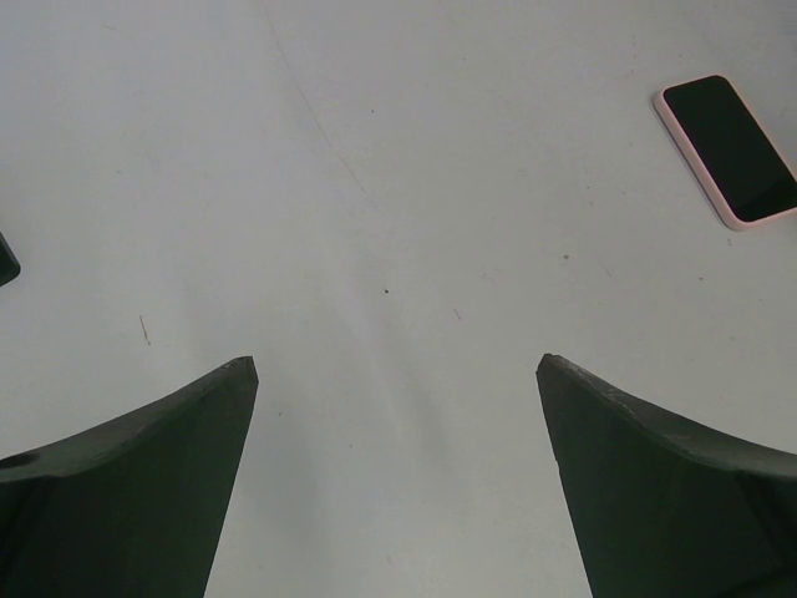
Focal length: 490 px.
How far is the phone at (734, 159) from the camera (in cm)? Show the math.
Physical size ≈ 15.0 cm
Edges: (688, 82), (771, 220)
Size in the image = √((771 - 688)² + (220 - 82)²) = 161 px
Depth = focal length · physical size / size in the image = 490 · 15.0 / 161 = 45.7 cm
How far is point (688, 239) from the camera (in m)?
0.413
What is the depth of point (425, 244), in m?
0.405
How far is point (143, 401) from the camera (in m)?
0.357
